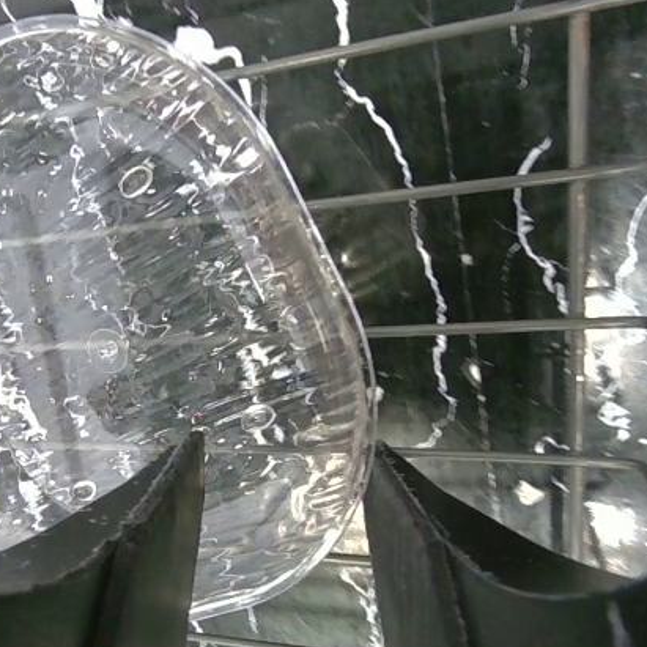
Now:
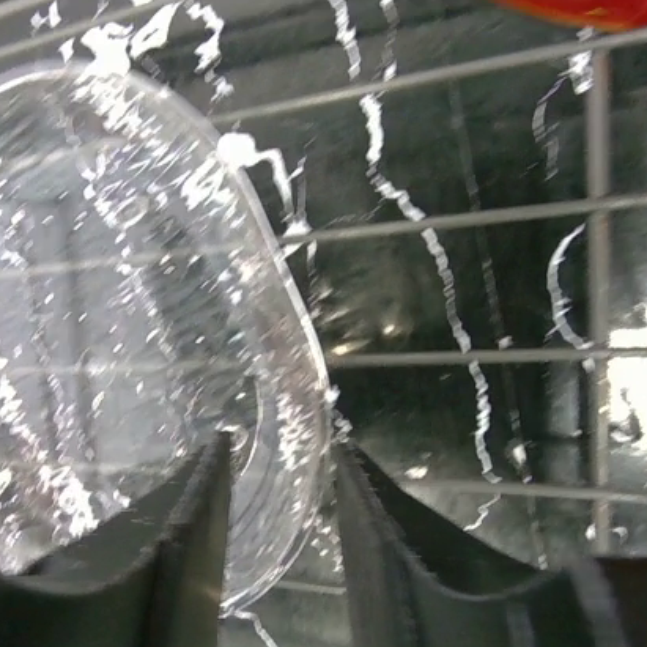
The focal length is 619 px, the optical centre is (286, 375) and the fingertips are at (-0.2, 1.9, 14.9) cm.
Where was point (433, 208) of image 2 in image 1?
[402, 118]
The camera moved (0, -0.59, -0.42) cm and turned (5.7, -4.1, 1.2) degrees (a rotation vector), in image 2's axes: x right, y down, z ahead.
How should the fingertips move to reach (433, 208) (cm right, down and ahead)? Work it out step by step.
Match in image 1: (402, 118)
Lens distortion: small
Corrected for the turn = (402, 118) rotated by (-5.7, 4.1, -1.2) degrees = (439, 181)
Shift in y = 181 - 208 = -27 px
Pixels from centre = 181 - 375 = -194 px
Depth = (focal length * move down - pixels from centre * move ahead) / shift = (619 * (-0.59) - (-194) * (-0.42)) / (-27) = (-365.21 - 81.48) / (-27) = -446.69 / (-27) = 16.5 cm
Right of the camera = (x - centre x) * depth / focal length = (433 - 286) * 16.5 / 619 = 3.9 cm
Down from the camera = (y - centre y) * depth / focal length = (208 - 375) * 16.5 / 619 = -4.5 cm
From the fingertips = (right, down, depth) - fingertips = (3.9, -4.5, 16.5) - (-0.2, 1.9, 14.9) = (4.1, -6.4, 1.6) cm
Between the fingers? no
